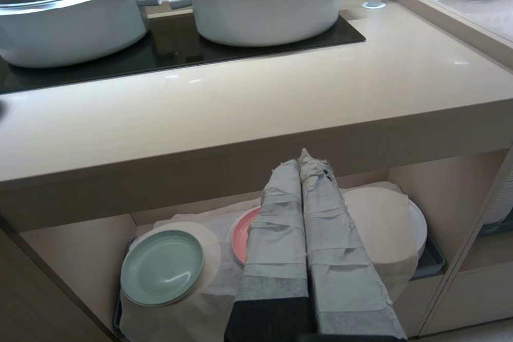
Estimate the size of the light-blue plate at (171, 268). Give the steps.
Actual size ≈ 18.9 cm
Edge pixels: (121, 268), (202, 268)
Size in the image = 202 − 121 = 81 px
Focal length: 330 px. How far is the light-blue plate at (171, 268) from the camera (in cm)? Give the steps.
Distance from the camera = focal length × actual size / size in the image = 330 × 18.9 / 81 = 77.0 cm
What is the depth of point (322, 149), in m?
0.446
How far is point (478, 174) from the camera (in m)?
0.625
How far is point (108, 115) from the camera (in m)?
0.493
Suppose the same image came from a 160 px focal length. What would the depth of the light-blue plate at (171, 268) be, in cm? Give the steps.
Distance from the camera = focal length × actual size / size in the image = 160 × 18.9 / 81 = 37.3 cm
